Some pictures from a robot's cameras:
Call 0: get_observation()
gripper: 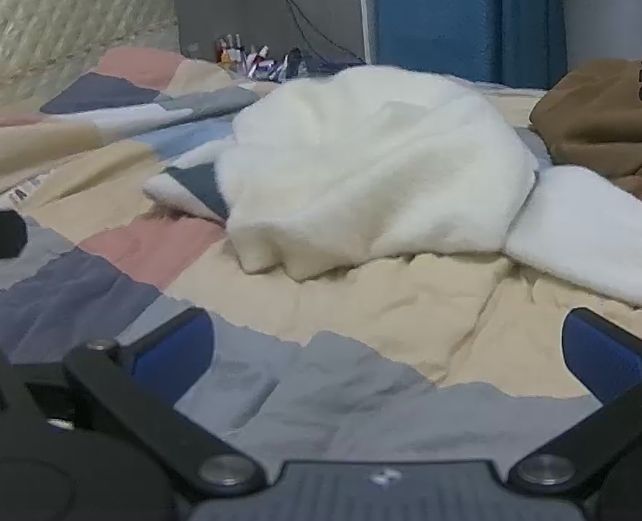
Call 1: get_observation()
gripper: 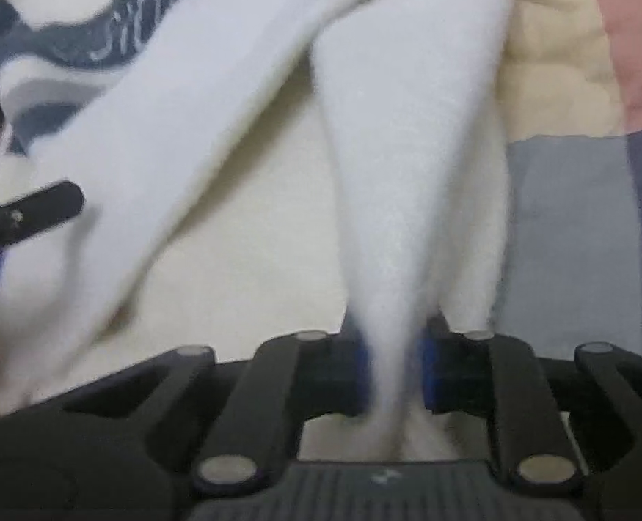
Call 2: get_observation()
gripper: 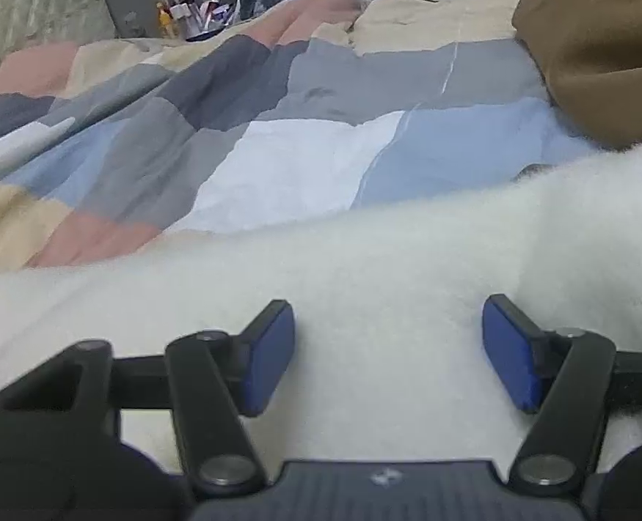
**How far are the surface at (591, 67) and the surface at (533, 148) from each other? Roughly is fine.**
7 centimetres

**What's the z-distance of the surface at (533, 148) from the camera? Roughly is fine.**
34 centimetres

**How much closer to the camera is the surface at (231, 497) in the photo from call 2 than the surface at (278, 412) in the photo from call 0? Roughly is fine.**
26 centimetres

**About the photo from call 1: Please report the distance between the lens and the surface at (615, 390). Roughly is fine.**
7 centimetres

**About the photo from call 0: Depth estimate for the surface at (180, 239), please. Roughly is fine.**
58 centimetres

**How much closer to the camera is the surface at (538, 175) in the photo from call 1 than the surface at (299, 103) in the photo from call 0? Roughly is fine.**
58 centimetres

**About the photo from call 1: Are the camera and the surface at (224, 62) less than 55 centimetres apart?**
yep

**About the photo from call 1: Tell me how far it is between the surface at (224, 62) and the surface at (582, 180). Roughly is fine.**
19 centimetres

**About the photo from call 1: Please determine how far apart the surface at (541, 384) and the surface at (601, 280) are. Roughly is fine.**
14 centimetres

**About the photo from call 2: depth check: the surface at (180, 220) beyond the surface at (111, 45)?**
nope

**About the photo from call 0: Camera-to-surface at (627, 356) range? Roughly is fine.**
9 centimetres

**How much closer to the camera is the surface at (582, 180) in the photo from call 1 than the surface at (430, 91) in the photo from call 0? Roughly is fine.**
52 centimetres

